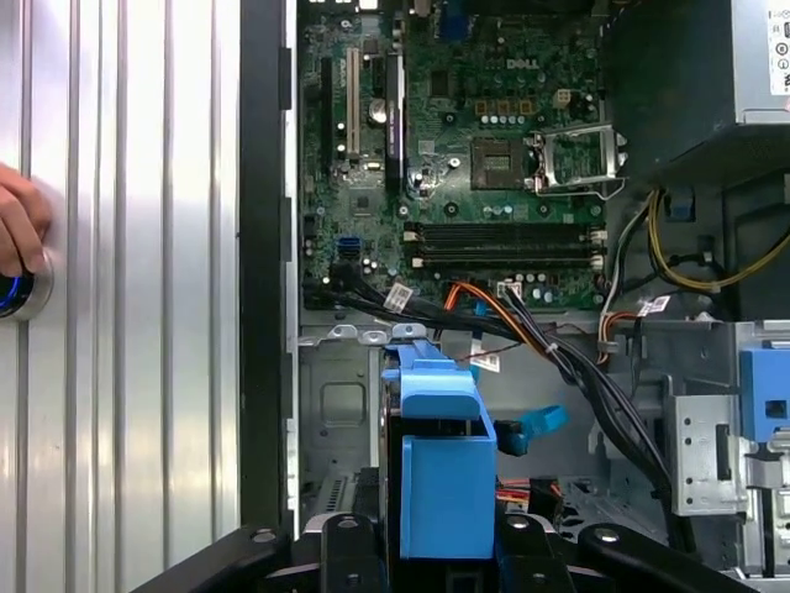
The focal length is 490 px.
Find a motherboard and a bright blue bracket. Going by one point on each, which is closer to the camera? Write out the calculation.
Motherboard: at (453, 161), depth: about 39.5 cm
Bright blue bracket: at (448, 481), depth: about 10.7 cm
Depths: 10.7 < 39.5
Closer: bright blue bracket
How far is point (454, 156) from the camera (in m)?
0.397
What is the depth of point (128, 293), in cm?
40.7
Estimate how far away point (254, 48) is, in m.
0.238
